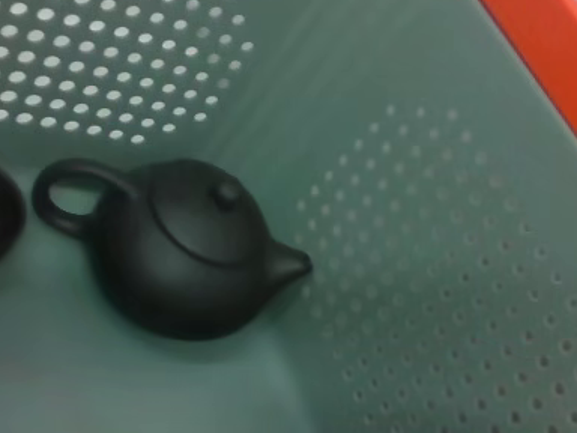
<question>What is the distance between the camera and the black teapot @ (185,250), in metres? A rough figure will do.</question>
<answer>The depth is 0.35 metres.</answer>
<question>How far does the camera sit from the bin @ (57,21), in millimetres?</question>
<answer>Roughly 327 millimetres from the viewpoint.</answer>
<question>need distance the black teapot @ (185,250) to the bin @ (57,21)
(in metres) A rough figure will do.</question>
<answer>I'd say 0.10 metres.</answer>
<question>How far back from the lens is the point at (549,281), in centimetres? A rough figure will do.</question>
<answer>Around 30 centimetres.</answer>
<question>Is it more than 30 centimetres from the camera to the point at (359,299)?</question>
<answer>Yes</answer>
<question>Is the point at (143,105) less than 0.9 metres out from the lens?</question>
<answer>Yes</answer>
